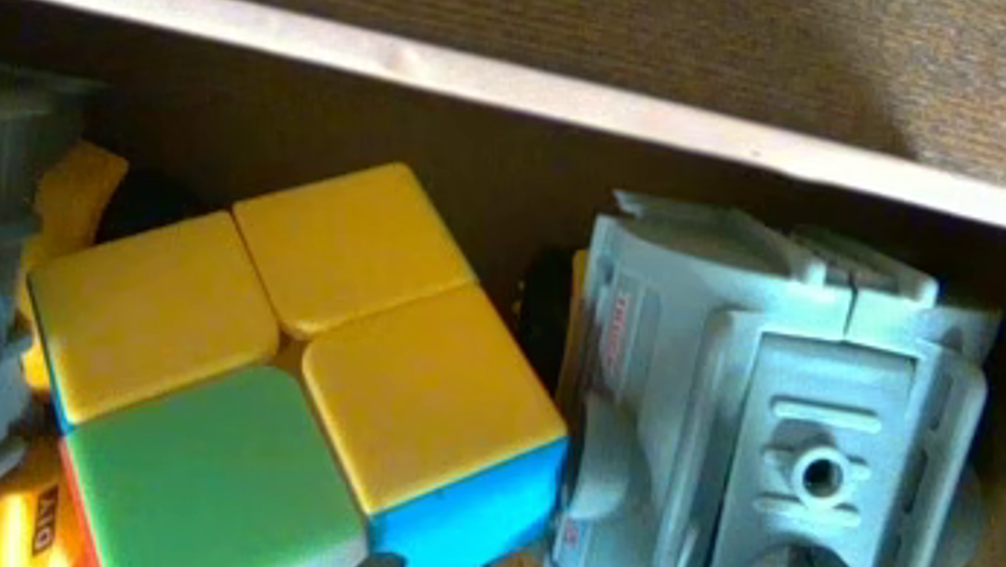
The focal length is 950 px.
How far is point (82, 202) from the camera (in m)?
0.145
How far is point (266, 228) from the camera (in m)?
0.134
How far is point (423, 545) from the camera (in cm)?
11.7
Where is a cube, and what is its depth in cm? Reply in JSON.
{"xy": [155, 315], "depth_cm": 12.6}
